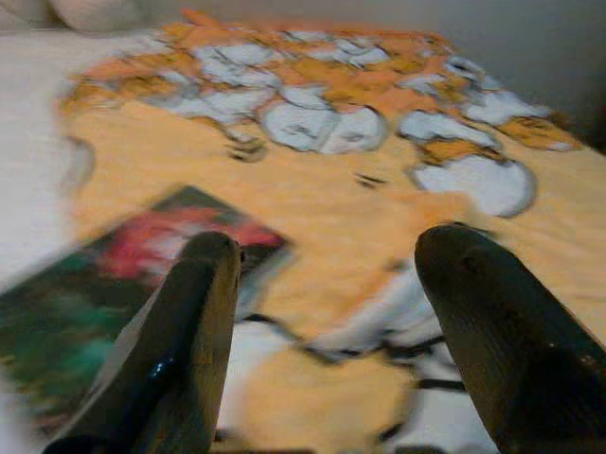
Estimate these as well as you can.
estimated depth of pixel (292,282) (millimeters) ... 293
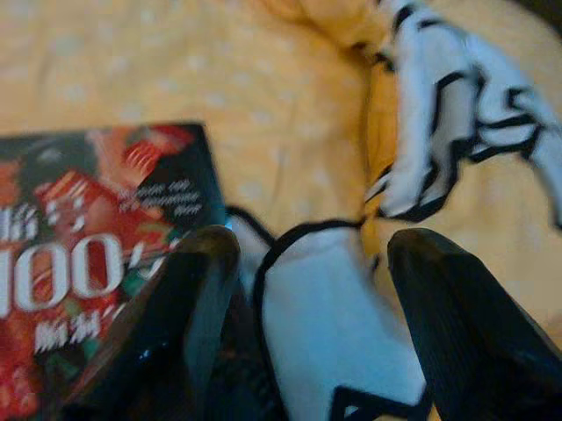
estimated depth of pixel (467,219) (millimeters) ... 153
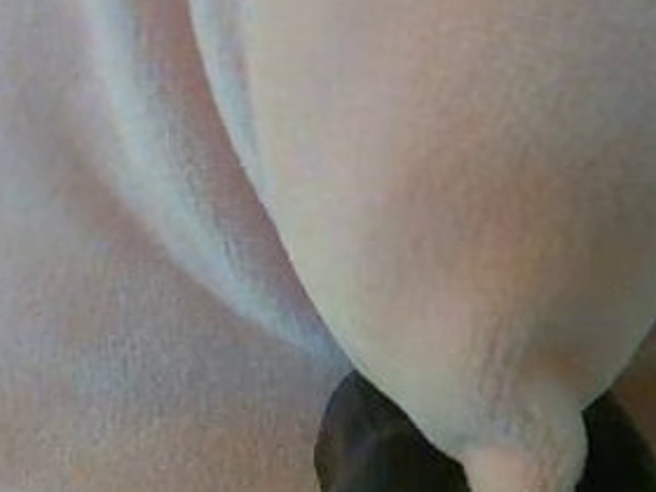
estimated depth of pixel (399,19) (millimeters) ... 63
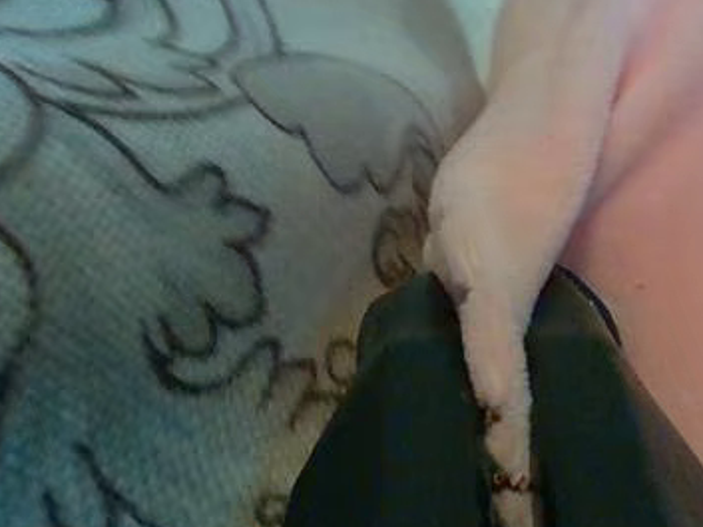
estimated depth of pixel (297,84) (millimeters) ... 114
